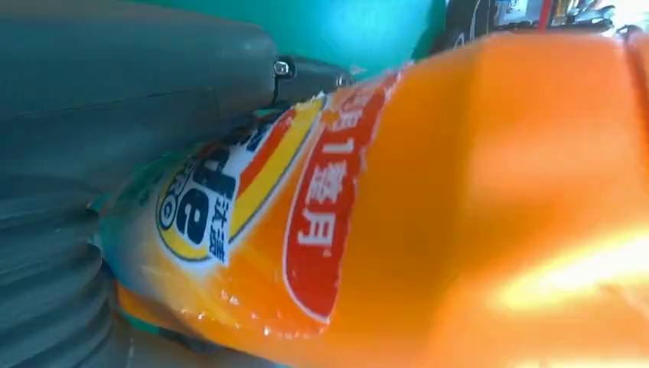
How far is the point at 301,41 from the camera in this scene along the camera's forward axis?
321 millimetres

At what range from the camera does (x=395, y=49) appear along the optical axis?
0.502 m
